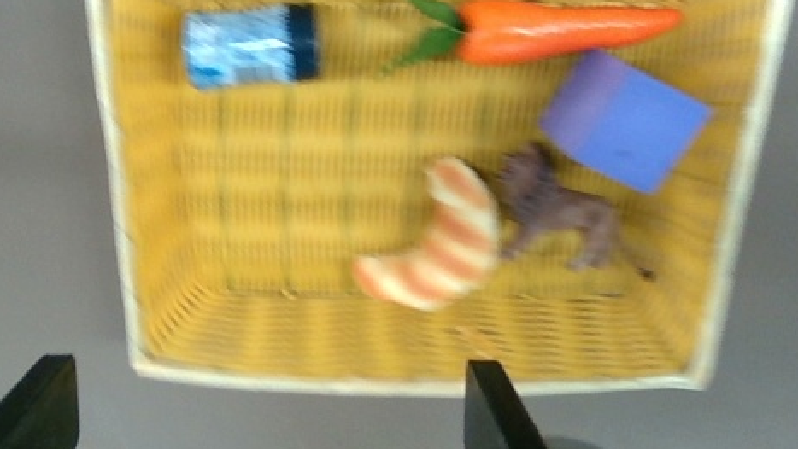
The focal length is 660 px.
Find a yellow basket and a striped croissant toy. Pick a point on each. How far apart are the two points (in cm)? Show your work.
Yellow basket: pixel (252, 190), depth ≈ 46.8 cm
Striped croissant toy: pixel (422, 277), depth ≈ 45.3 cm
Difference in the image plane ≈ 13.2 cm
Depth difference = 46.8 − 45.3 = 1.5 cm
Total distance = √(difference in the image plane² + depth difference²) = √(13.2² + 1.5²) = 13.3 cm
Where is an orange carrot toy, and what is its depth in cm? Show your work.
Location: (491, 29)
Edges: (439, 21), (674, 25)
Size in pixels = √((674 − 439)² + (25 − 21)²) = 235 px
Actual size ≈ 15.0 cm
Depth = focal length × actual size ÷ size in pixels = 660 × 15.0 ÷ 235 = 42.1 cm
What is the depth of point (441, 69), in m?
0.435
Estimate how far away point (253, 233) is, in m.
0.478
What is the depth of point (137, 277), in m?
0.427
